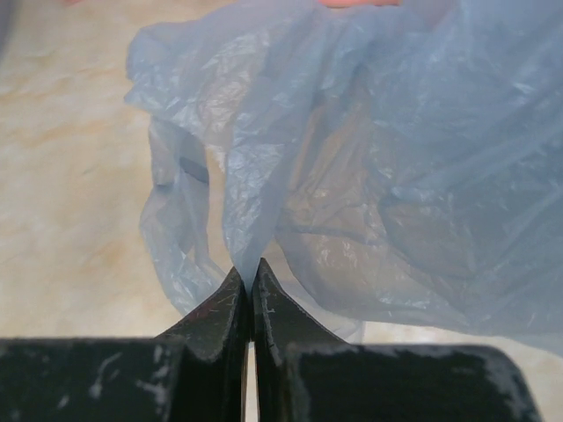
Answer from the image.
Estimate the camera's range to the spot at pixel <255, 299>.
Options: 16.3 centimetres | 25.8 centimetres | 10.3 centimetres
10.3 centimetres
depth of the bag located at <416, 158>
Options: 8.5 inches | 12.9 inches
8.5 inches
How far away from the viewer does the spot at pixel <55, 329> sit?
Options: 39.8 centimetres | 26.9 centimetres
26.9 centimetres
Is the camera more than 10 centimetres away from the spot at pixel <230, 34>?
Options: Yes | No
Yes
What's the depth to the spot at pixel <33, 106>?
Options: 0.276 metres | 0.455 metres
0.276 metres
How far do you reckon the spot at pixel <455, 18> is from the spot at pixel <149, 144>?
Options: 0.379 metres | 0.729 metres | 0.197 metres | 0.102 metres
0.197 metres
